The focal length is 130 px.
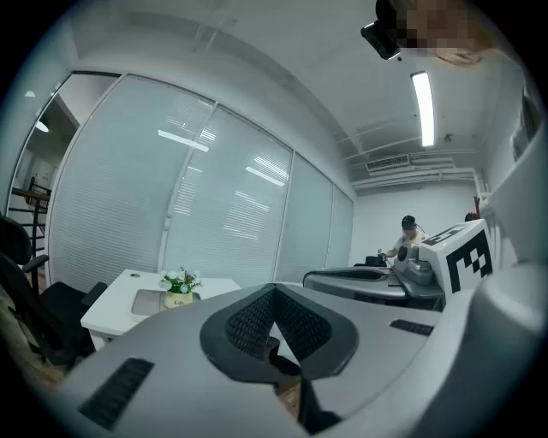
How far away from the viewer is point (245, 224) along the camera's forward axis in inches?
48.30

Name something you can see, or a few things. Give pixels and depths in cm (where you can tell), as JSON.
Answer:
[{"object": "person", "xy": [408, 236]}, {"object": "potted flower", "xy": [180, 287], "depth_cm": 42.8}]

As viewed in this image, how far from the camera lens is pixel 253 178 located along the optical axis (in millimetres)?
1290

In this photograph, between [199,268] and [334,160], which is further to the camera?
[334,160]

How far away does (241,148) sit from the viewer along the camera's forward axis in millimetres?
1207

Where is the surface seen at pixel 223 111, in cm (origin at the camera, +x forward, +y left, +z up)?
(107.8, 53.2, 114.6)

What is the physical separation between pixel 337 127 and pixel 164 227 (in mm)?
3240

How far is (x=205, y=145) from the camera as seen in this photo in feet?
3.269

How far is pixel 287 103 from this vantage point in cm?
162.3

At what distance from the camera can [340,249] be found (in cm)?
237.9

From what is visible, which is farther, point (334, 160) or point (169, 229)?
point (334, 160)

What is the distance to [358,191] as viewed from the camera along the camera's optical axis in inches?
118.03

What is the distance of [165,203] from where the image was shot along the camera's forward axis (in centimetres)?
81.3

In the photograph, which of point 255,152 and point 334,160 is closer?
point 255,152

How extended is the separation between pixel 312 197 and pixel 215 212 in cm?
135.9

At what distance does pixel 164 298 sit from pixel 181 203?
0.709m

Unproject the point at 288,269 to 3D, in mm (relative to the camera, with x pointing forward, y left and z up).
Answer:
(1528, -170, -607)

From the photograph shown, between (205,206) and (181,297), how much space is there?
0.752 m
